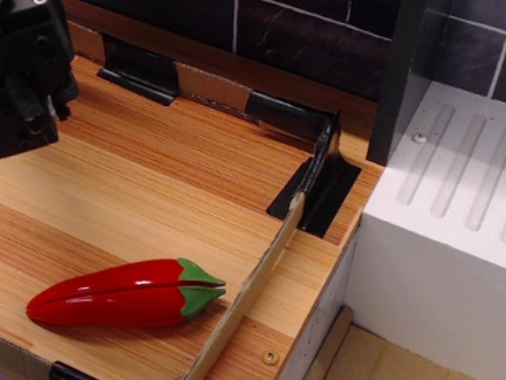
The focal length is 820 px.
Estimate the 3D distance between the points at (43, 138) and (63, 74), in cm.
4.5
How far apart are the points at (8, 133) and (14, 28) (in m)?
0.057
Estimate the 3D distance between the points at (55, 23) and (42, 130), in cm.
6.4
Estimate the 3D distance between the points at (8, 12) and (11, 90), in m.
0.037
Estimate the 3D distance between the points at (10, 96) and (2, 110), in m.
0.009
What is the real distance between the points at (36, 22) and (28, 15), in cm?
0.4
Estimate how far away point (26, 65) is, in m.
0.270
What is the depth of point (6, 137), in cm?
30.5
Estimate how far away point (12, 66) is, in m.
0.269
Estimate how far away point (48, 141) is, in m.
0.322
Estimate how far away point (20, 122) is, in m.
0.299
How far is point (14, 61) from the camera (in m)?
0.267
